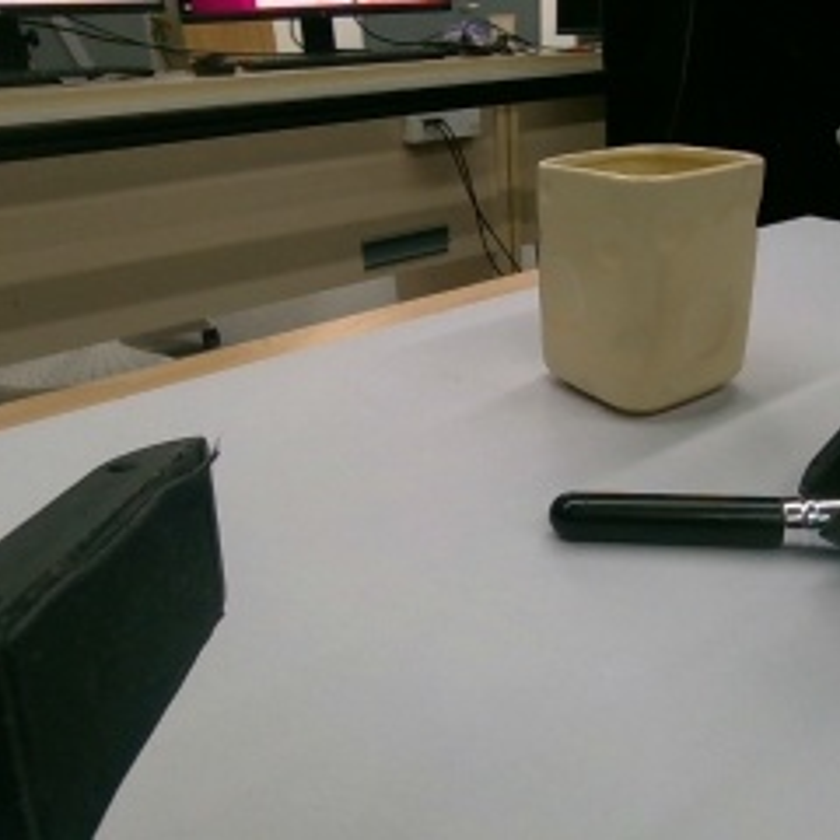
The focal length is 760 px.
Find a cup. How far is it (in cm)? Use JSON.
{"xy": [645, 208], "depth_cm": 30.6}
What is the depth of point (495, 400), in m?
0.382
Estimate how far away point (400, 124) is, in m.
1.527
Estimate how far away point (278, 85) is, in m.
1.268
